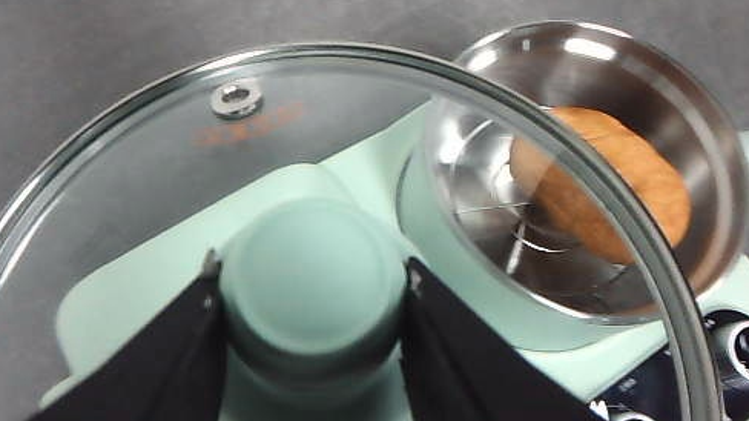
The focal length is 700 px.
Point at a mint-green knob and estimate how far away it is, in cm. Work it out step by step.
Location: (313, 272)
Endpoints: (313, 200), (313, 387)
Span in the image = 387 - 200 = 187 px
True span ≈ 2.9 cm
Depth = focal length * true span / span in the image = 700 * 2.9 / 187 = 10.9 cm
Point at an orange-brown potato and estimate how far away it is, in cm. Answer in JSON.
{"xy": [645, 169], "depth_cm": 33.6}
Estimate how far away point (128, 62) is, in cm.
51.1
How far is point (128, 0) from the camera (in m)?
0.54
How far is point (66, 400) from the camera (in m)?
0.08
